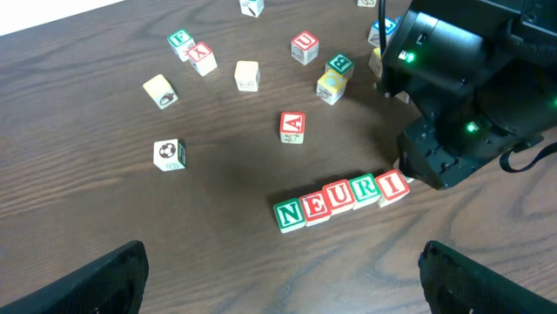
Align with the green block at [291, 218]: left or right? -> Hmm, right.
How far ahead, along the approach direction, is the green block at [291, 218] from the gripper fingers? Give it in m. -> About 0.18 meters, forward only.
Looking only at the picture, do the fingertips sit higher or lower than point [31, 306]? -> In the picture, the fingertips appear higher than point [31, 306].
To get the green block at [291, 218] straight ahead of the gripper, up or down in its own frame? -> Move down.
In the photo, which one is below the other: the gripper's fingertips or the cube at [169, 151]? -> The gripper's fingertips appear below the cube at [169, 151] in the photo.
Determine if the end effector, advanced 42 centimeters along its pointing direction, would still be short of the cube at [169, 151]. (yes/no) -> no
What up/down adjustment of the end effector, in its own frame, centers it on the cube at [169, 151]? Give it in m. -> You'd move 0.07 meters down.
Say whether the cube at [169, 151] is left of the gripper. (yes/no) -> yes
